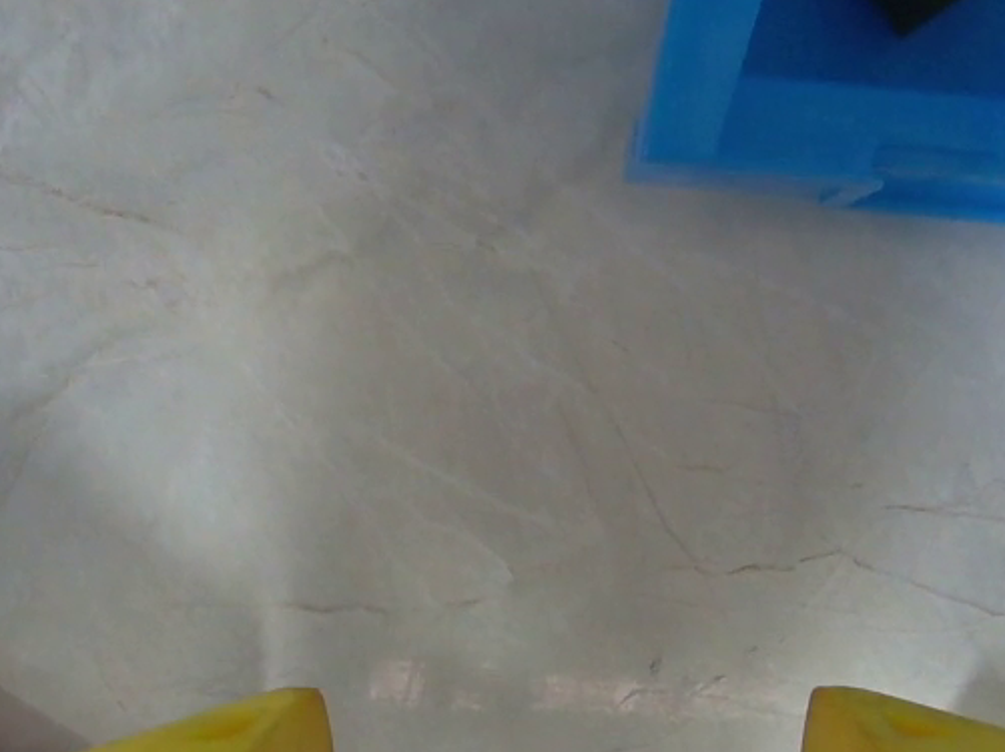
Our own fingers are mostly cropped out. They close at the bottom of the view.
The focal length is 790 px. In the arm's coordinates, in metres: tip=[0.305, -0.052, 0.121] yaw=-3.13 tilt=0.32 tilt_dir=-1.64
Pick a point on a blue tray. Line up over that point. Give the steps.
Blue tray: pixel (787, 51)
Going straight down, the gripper lands at: (552, 521)
Offset right in the picture ≈ 0.053 m
Offset up in the picture ≈ 0.107 m
Picture right, in the arm's axes = (cos(yaw), sin(yaw)) = (cos(-3.13), sin(-3.13)) = (-1.000, -0.012)
Picture up, in the arm's axes = (-sin(yaw), cos(yaw)) = (0.012, -1.000)
Move = offset right × picture right + offset up × picture up = 0.053 × (-1.000, -0.012) + 0.107 × (0.012, -1.000) = (-0.052, -0.108) m
New position = tip + move = (0.305, -0.052) + (-0.052, -0.108) = (0.253, -0.160) m
Distance to move = √((-0.052)² + (-0.108)²) = 0.120 m
Lined up already (within 0.02 m)? 0.120 ≥ 0.02, so no
